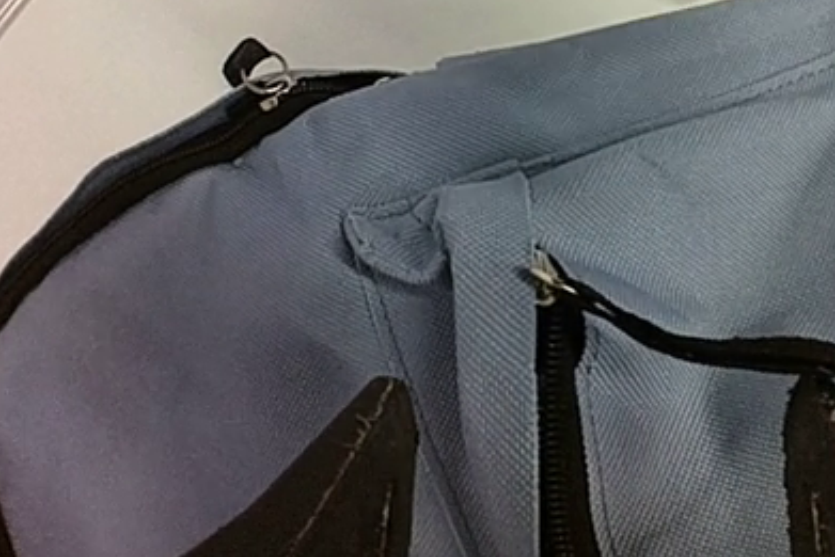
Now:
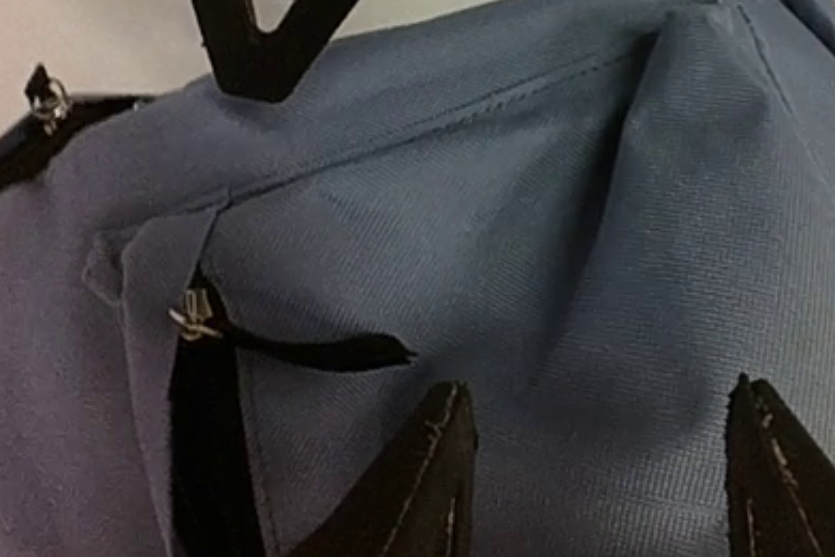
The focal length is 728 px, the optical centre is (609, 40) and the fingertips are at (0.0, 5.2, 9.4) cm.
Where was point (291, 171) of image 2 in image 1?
[589, 141]
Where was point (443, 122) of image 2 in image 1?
[741, 96]
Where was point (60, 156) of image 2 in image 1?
[282, 134]
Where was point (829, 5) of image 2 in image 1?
out of view
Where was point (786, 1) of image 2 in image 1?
out of view
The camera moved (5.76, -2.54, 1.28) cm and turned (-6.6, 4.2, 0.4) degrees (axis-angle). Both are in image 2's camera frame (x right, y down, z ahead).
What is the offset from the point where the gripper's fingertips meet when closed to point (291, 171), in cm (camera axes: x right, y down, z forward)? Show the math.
Match in image 1: (589, 141)
Lens distortion: too large to triangulate
Depth ≈ 16.8 cm
Right of the camera ≈ -8.0 cm
Down from the camera ≈ 3.3 cm
Offset = (right, down, depth) - fingertips = (-8.0, 3.3, 16.8) - (0.0, 5.2, 9.4) = (-8.0, -1.9, 7.4) cm
Between the fingers? no
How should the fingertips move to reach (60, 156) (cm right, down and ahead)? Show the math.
Match in image 1: (282, 134)
Lens distortion: too large to triangulate
Depth ≈ 16.9 cm
Right of the camera ≈ -16.0 cm
Down from the camera ≈ 3.4 cm
Offset = (right, down, depth) - fingertips = (-16.0, 3.4, 16.9) - (0.0, 5.2, 9.4) = (-16.0, -1.8, 7.5) cm
Between the fingers? no
